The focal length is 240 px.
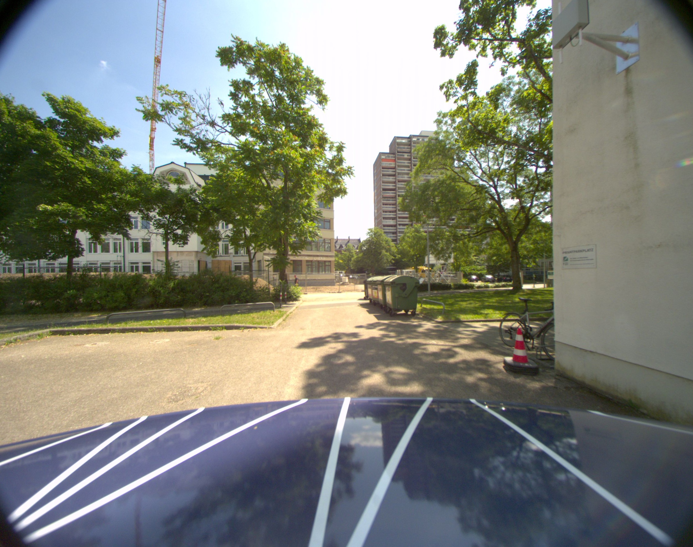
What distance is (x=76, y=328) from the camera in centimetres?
807

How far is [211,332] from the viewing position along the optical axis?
6.62m

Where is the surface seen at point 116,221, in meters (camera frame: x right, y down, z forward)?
(-10.92, -2.60, 11.48)

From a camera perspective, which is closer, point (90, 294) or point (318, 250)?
point (90, 294)

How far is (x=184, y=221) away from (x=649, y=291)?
16.3 metres

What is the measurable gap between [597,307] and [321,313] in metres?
8.82

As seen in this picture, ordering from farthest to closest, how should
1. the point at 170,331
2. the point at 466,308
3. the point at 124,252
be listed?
the point at 124,252, the point at 466,308, the point at 170,331

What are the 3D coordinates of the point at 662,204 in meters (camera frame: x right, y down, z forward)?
(2.95, -0.67, 2.28)

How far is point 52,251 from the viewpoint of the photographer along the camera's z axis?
10.1m

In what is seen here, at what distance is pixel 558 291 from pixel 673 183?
1.51 m

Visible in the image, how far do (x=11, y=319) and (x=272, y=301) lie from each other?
9.92 m

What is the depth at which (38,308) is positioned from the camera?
35.2 feet

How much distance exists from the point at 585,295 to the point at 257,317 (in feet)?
29.5

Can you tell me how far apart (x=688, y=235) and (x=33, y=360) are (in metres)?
9.96

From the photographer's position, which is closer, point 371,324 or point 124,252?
point 371,324

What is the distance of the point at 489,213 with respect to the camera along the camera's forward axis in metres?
15.5

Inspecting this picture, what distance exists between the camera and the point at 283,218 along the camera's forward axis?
453 inches

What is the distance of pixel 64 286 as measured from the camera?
10305mm

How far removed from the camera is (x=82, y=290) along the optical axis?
10.9 m

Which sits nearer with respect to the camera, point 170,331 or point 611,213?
point 611,213

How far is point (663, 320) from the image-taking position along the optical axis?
2.28m

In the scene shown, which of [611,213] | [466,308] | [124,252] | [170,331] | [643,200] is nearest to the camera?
[643,200]

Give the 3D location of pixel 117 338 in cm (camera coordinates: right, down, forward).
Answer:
(-605, 163, 639)
